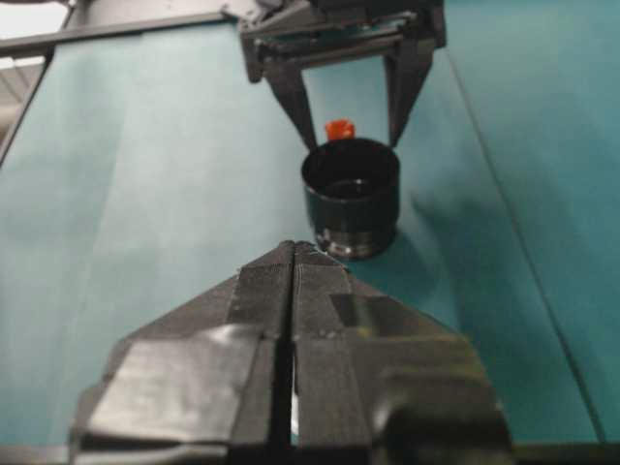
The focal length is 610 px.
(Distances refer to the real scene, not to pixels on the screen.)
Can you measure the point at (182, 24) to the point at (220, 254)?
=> 444 mm.
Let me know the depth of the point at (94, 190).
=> 560 mm.
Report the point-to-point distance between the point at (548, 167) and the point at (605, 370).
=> 206 mm.
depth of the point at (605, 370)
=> 377 mm.
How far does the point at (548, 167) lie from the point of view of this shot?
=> 517 mm.
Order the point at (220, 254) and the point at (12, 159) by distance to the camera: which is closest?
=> The point at (220, 254).
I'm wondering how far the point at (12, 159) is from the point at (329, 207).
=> 382 mm.
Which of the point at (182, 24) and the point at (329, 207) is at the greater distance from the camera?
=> The point at (182, 24).
